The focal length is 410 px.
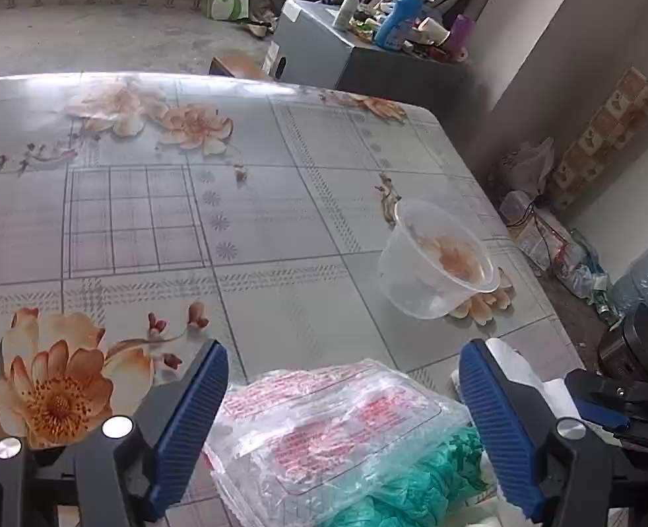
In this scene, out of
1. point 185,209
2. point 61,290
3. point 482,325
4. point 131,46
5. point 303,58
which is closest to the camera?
point 61,290

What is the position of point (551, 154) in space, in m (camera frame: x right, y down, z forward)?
(0.937, -0.442, 1.441)

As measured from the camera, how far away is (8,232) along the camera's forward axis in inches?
8.15

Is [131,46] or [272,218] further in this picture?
[131,46]

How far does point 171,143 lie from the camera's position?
31.5cm

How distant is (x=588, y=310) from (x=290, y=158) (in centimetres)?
142.3

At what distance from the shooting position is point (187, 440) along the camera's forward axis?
8.3 cm

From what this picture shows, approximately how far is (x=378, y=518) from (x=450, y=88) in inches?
54.38

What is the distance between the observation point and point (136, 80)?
34.9 centimetres

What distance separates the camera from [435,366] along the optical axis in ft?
0.889

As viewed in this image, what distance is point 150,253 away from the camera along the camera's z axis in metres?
0.245

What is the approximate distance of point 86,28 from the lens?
1.334 meters

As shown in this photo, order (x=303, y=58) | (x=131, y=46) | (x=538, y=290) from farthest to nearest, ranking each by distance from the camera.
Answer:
(x=131, y=46)
(x=303, y=58)
(x=538, y=290)

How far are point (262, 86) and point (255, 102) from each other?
0.039 m

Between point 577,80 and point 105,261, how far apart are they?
1762 millimetres

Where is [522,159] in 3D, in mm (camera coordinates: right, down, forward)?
(788, -409, 1438)

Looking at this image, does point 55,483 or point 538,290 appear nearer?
point 55,483

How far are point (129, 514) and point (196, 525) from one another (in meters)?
0.135

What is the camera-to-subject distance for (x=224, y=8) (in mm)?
1778

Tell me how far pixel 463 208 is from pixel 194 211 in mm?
284

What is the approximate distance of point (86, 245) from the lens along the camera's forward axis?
0.228 meters

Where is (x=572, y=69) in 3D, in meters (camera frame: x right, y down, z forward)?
(0.973, -0.759, 1.243)

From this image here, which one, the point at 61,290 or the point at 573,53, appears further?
the point at 573,53
